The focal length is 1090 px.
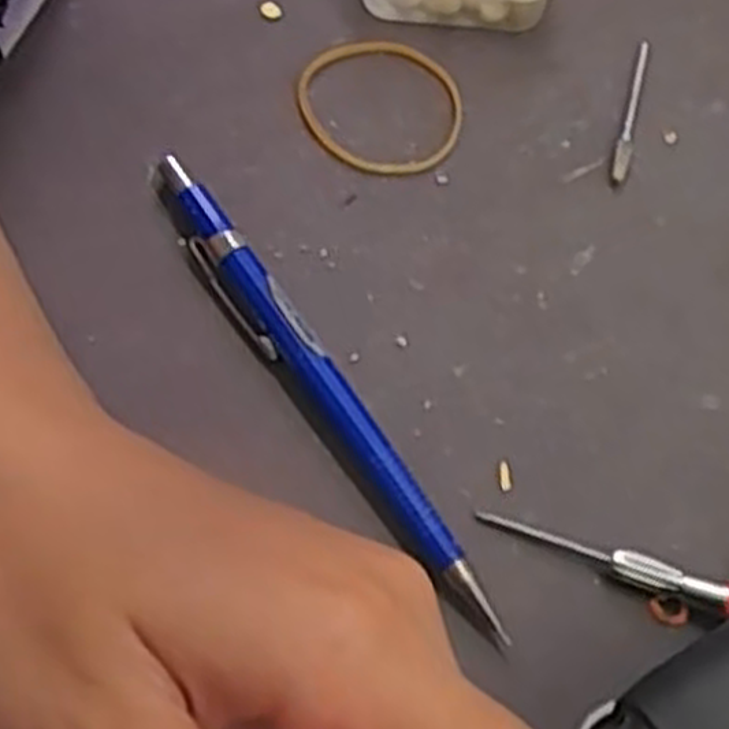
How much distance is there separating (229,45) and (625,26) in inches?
4.37

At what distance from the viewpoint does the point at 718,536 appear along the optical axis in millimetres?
247

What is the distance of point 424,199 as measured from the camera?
0.280 meters

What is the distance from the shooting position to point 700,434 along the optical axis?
257 millimetres

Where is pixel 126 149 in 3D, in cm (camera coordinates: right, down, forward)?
(-6.1, -5.6, 28.1)

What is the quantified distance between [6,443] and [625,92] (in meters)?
0.188

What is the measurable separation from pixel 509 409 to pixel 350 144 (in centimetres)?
8.2

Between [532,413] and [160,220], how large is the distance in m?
0.105

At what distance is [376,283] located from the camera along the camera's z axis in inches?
10.68

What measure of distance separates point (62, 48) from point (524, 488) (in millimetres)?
170

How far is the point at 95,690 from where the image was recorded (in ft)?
0.518

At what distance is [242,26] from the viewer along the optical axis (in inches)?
11.69

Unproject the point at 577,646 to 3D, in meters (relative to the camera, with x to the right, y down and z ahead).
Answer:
(0.046, 0.059, 0.239)

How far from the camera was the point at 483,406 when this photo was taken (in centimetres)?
26.0

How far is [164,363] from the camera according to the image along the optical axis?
262 mm

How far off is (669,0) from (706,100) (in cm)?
3.4

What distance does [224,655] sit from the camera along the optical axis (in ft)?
0.532

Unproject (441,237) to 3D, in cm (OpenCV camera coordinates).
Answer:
(2.0, -3.3, 27.6)
